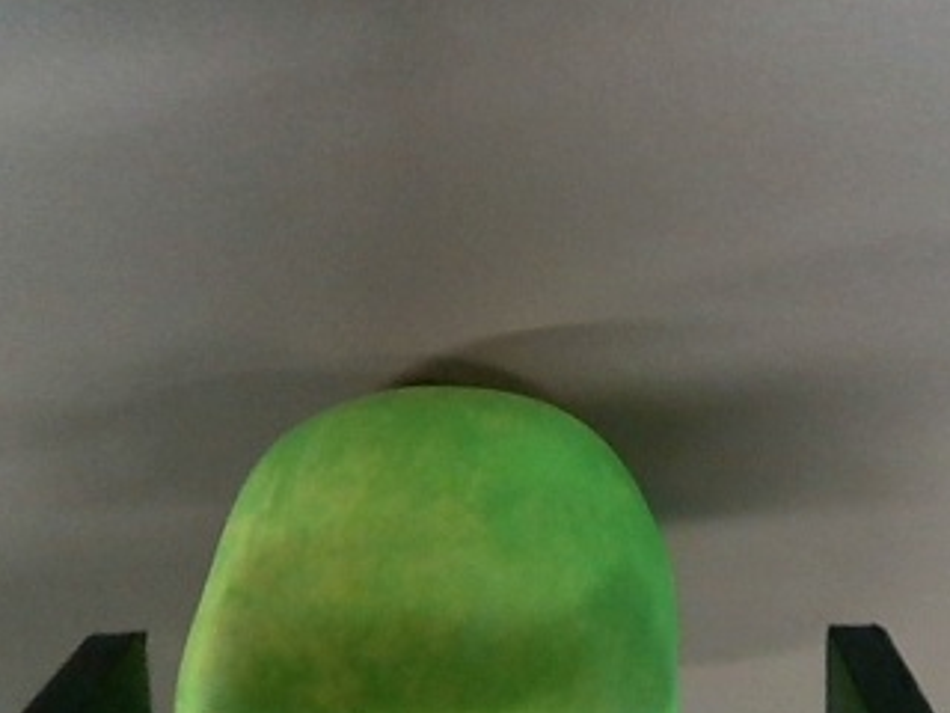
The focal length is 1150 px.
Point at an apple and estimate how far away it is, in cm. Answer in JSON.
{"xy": [428, 687], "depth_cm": 15.4}
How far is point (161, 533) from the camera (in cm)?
22.5
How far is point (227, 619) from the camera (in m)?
0.164
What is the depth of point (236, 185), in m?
0.191
